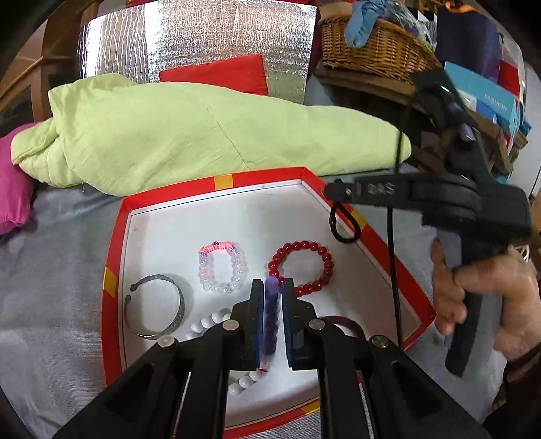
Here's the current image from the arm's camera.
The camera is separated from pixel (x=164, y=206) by 9.9 in.
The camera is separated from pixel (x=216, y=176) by 10.4 in.
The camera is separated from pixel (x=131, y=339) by 5.1 in.
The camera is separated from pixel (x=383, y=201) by 4.3 in.
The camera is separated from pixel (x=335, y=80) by 26.7 in.
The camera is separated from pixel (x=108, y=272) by 5.8 in.
